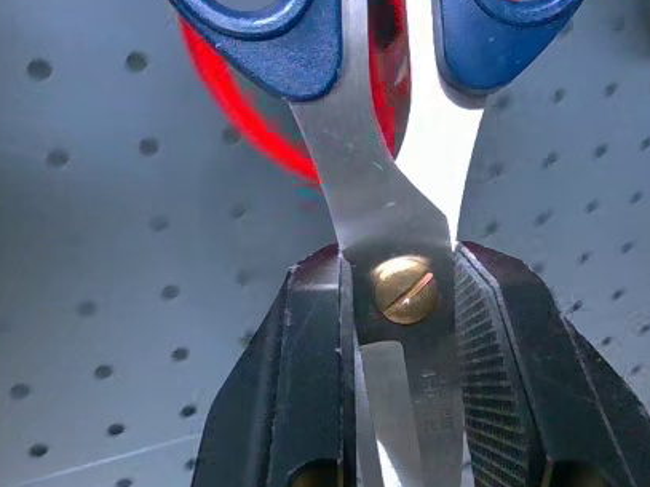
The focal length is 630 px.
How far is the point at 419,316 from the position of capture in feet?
0.327

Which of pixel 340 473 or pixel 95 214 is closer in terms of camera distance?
pixel 340 473

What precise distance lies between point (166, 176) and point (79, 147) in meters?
0.027

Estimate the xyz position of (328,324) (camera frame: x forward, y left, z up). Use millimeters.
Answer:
(76, 0, -10)

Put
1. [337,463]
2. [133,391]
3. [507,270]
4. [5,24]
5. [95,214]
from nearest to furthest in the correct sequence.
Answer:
[337,463]
[507,270]
[5,24]
[95,214]
[133,391]

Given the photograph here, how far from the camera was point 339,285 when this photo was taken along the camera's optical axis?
0.277ft

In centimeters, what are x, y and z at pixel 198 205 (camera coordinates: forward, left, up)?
(20.5, 4.1, 1.2)

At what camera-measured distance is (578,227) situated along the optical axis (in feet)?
0.890

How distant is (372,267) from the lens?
9.7 cm

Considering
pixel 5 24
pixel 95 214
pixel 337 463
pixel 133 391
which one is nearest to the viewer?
pixel 337 463

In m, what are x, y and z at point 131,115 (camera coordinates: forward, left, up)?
(0.185, 0.057, 0.038)

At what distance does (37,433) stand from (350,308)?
191mm

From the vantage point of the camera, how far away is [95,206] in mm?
196

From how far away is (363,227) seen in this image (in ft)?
0.314

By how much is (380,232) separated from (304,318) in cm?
2.4

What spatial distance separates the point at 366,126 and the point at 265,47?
0.059 feet

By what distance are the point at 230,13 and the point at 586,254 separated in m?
0.240

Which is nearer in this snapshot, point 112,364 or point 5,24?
point 5,24

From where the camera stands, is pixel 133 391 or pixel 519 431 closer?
pixel 519 431

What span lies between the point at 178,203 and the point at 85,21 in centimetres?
6.0

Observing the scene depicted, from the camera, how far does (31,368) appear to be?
21.6cm

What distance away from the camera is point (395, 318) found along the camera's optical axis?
9.9cm

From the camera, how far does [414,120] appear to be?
0.294 ft
